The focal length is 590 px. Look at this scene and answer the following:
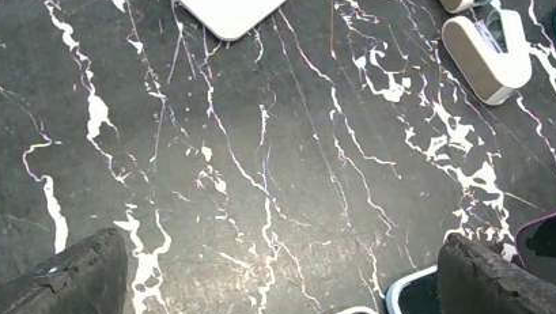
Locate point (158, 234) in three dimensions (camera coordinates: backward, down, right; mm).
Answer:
(-332, 44, -67)

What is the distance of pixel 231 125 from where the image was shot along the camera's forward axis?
1.196ft

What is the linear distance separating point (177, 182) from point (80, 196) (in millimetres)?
54

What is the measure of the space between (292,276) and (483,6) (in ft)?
0.815

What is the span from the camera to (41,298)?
99 mm

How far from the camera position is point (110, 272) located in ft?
0.444

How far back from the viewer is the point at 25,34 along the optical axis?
14.21 inches

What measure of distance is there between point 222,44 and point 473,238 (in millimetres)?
203

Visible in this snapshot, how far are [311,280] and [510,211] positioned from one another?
0.143 meters

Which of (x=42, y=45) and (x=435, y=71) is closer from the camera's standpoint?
(x=42, y=45)

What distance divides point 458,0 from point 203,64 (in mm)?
185

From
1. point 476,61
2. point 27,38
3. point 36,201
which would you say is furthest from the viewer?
point 476,61

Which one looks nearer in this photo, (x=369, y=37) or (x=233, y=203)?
(x=233, y=203)

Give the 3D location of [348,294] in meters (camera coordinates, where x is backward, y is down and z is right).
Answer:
(-0.339, 0.080, 0.041)

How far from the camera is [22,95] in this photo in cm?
34.6

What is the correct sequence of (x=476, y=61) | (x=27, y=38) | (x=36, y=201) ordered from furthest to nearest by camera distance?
(x=476, y=61), (x=27, y=38), (x=36, y=201)

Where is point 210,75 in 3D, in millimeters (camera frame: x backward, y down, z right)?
(-375, -51, -43)

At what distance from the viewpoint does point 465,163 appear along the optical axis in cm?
38.6

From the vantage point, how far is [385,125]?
0.385 m

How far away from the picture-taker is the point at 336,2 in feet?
1.362

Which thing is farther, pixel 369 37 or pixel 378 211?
pixel 369 37

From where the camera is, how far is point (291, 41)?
15.57 inches

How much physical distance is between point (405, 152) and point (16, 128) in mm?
236
